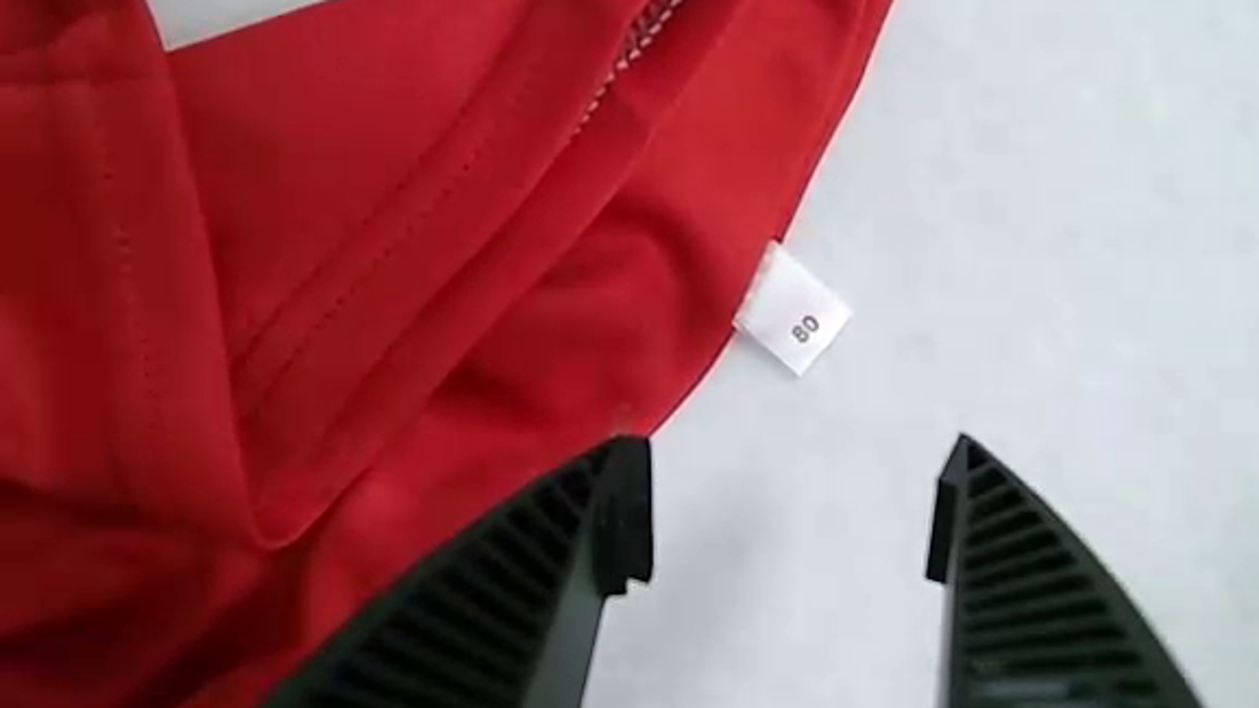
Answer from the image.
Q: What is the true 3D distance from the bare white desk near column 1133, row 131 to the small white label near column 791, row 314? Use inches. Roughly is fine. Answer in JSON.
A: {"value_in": 2}
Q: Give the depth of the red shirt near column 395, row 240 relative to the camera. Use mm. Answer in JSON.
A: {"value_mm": 150}
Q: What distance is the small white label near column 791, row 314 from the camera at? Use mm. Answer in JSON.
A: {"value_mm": 160}
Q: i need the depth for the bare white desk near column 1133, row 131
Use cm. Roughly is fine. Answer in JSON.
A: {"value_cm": 15}
